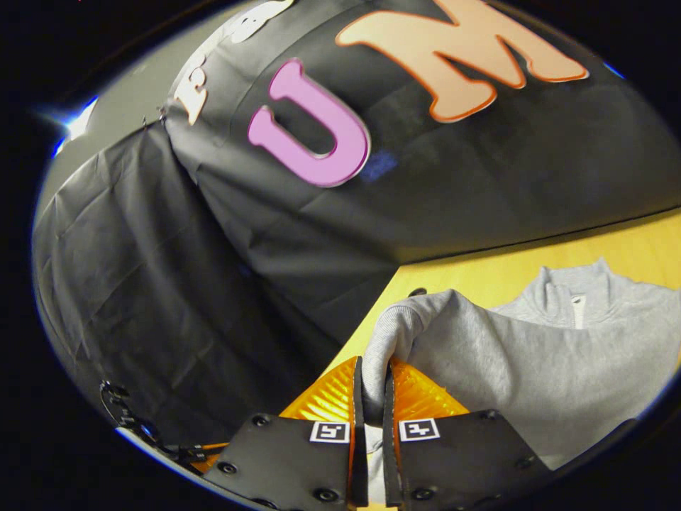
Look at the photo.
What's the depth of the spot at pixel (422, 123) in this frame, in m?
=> It's about 0.323 m away.
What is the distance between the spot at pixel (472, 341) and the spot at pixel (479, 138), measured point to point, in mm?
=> It's about 353 mm.
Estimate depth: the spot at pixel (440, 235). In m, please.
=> Somewhere near 0.463 m.
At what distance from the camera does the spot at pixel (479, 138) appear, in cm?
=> 27.9 cm, roughly.
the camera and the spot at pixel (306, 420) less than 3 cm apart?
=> no
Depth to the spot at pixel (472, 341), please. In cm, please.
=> Close to 14.9 cm.
